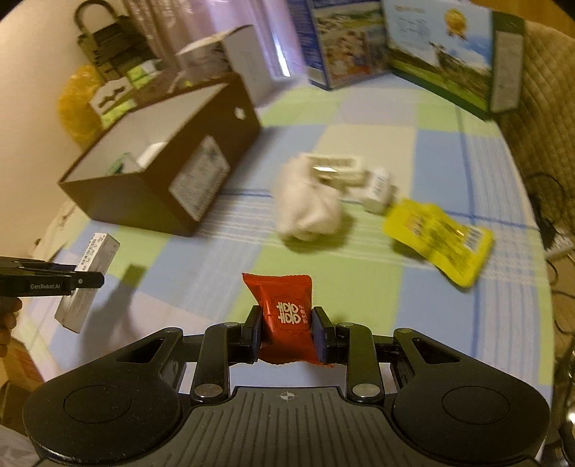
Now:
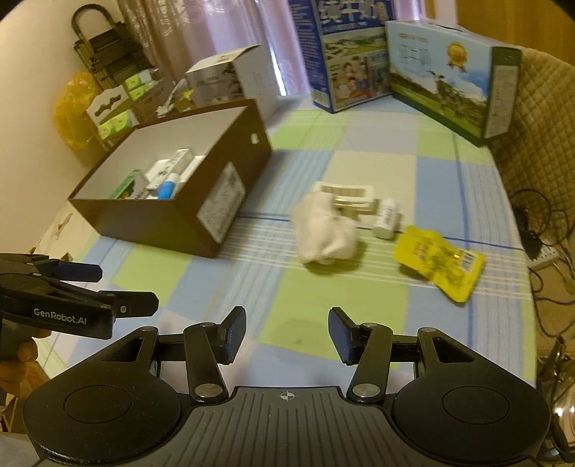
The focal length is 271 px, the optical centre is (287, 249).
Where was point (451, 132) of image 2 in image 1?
[455, 106]
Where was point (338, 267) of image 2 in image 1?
[321, 244]
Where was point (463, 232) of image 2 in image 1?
[468, 207]
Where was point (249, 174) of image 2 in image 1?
[234, 150]
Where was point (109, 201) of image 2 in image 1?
[90, 180]
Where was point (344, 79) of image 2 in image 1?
[339, 54]
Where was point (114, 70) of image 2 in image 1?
[118, 62]
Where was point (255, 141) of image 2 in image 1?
[241, 116]
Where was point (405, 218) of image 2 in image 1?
[400, 191]
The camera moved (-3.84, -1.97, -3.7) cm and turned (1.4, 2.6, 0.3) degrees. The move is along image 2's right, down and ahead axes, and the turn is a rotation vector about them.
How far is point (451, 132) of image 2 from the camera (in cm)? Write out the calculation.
In image 1: (455, 106)
Lens distortion: too large to triangulate
Depth ≈ 42.7 cm
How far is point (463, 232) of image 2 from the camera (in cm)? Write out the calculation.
In image 1: (468, 207)
Lens distortion: too large to triangulate
Depth ≈ 30.0 cm
